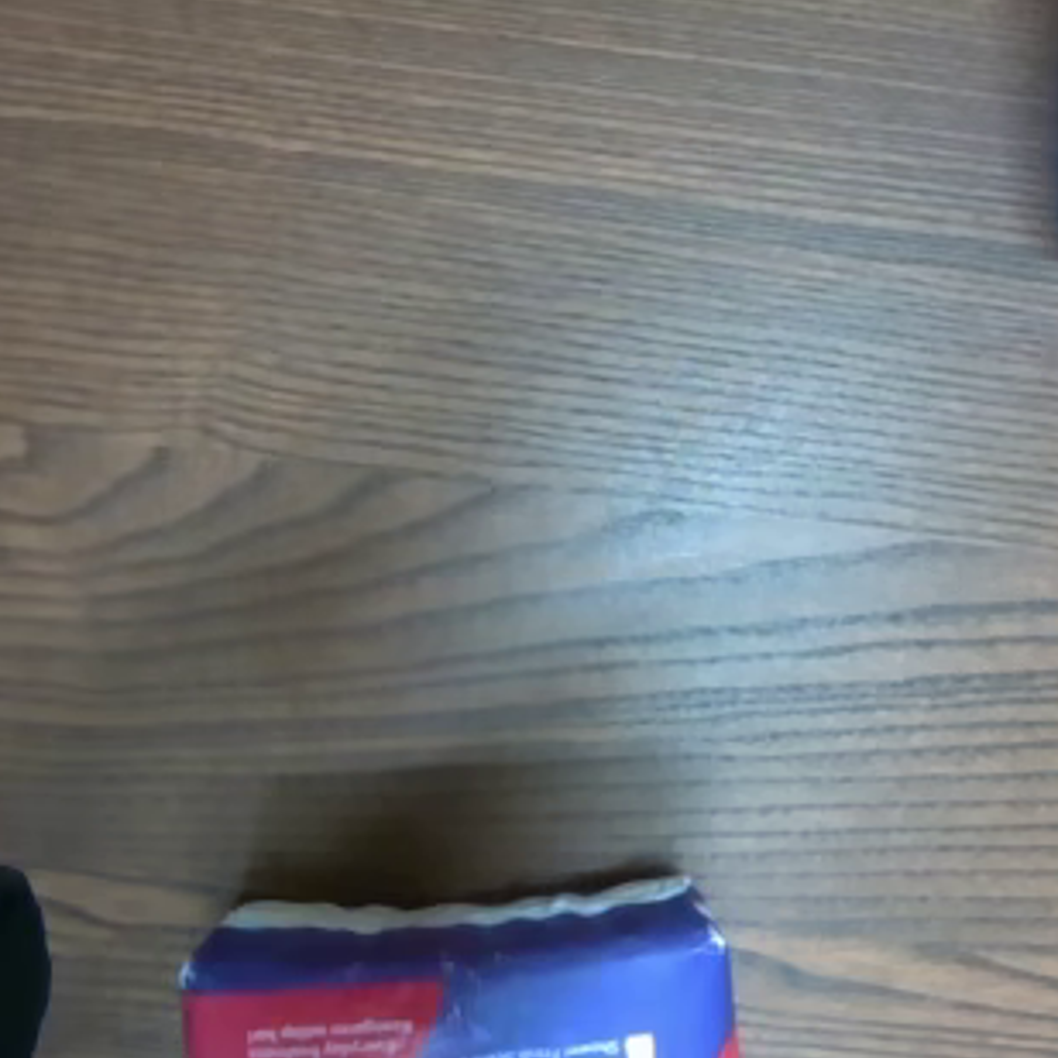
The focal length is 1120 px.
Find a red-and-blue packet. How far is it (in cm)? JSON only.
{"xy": [451, 1028], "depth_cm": 25.0}
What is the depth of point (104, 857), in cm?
31.2
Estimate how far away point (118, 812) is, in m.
0.31
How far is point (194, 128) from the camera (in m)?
0.32
